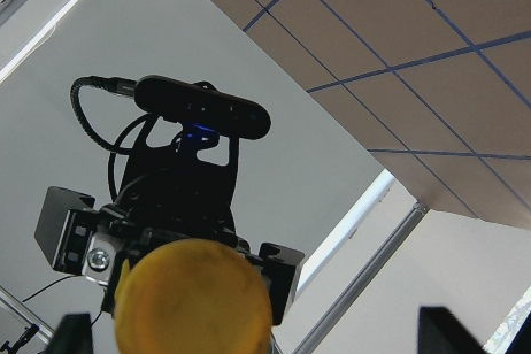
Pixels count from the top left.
The Euclidean distance from the gripper fingertips to the yellow button is five centimetres.
